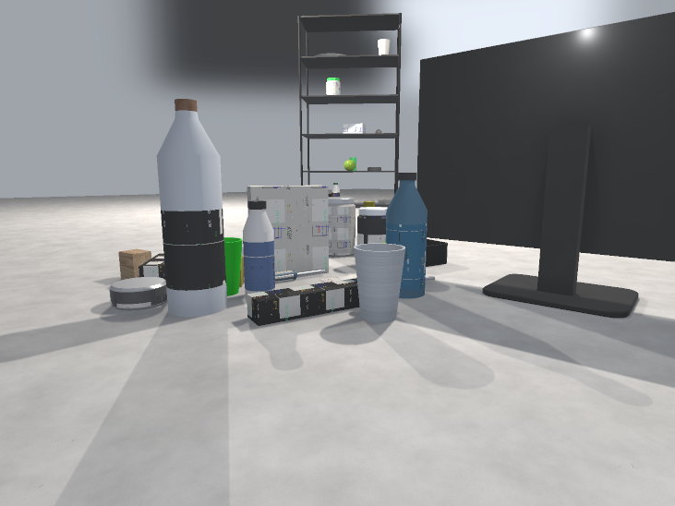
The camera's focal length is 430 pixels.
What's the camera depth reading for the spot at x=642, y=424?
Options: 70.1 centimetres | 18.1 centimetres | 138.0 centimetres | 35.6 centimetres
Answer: 35.6 centimetres
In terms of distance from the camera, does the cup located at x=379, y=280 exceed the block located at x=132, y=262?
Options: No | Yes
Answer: No
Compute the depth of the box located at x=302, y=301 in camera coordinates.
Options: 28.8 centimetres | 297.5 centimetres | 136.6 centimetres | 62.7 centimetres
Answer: 62.7 centimetres
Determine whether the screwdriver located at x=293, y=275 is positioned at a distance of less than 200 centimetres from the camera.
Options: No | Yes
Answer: Yes
